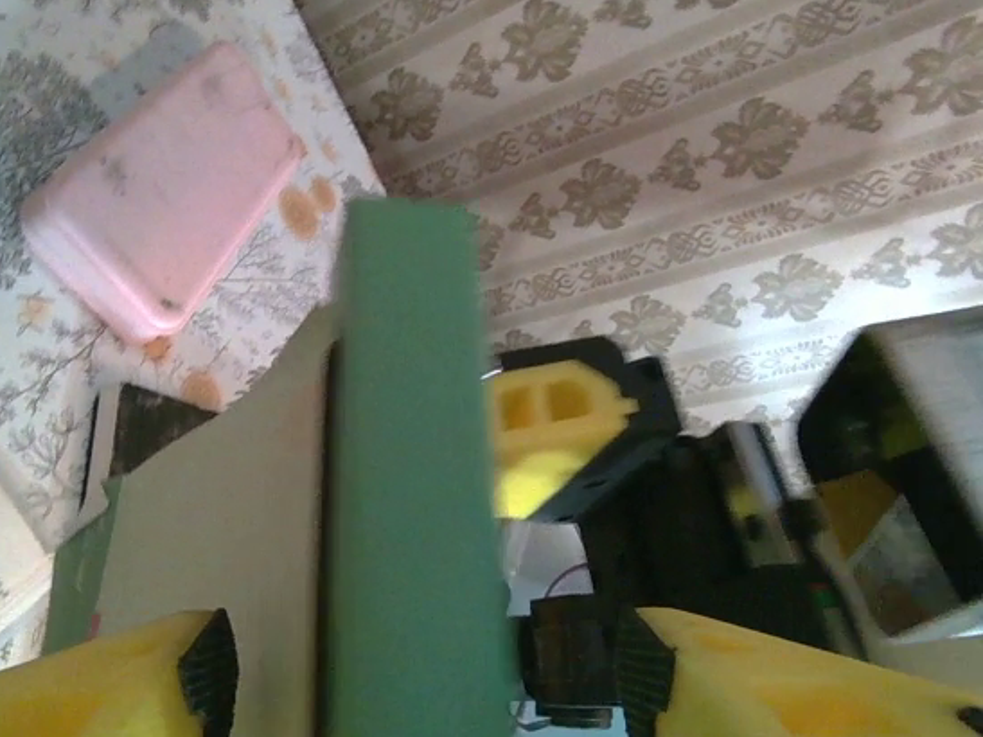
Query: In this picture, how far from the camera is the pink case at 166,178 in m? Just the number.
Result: 0.364
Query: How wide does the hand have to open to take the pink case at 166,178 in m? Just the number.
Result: 0.089
